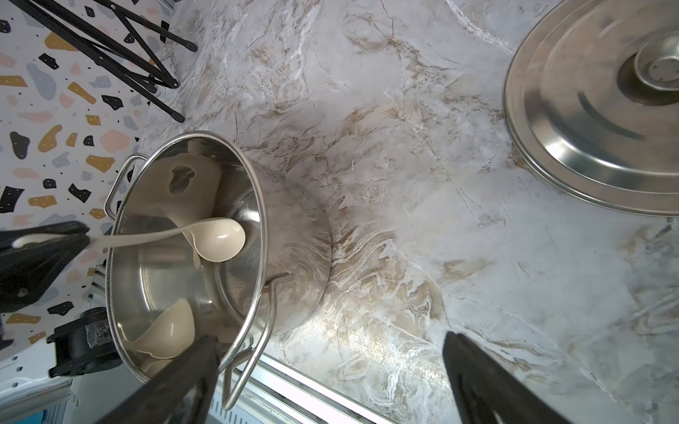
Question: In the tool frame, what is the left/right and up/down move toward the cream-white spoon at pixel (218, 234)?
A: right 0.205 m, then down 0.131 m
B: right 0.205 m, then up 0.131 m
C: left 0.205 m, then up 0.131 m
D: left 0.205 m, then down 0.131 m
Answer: D

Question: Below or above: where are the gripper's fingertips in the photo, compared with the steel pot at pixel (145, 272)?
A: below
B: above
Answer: A

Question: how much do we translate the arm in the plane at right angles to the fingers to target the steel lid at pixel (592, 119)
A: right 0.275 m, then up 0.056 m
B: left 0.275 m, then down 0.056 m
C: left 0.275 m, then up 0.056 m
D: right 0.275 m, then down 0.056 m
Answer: A

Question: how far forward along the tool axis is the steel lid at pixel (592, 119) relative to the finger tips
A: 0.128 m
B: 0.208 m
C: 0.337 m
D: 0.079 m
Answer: B

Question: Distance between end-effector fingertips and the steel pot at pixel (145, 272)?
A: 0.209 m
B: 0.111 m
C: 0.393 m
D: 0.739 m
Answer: C

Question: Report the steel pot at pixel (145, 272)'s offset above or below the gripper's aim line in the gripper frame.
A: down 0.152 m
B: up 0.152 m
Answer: A

